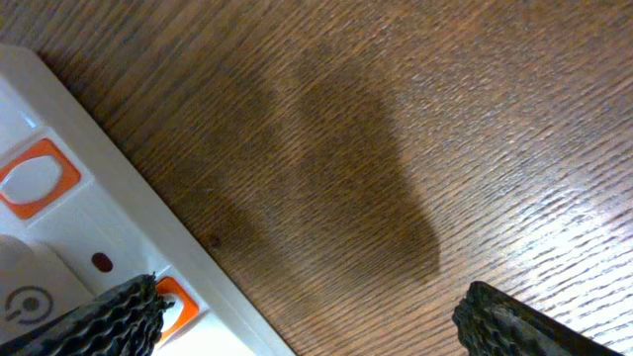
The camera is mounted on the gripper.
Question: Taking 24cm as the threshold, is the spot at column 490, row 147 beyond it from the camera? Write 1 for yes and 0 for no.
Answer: 0

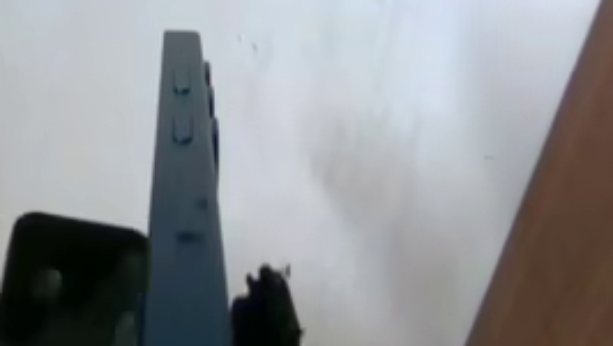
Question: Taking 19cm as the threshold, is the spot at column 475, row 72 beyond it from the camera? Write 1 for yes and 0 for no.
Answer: 1

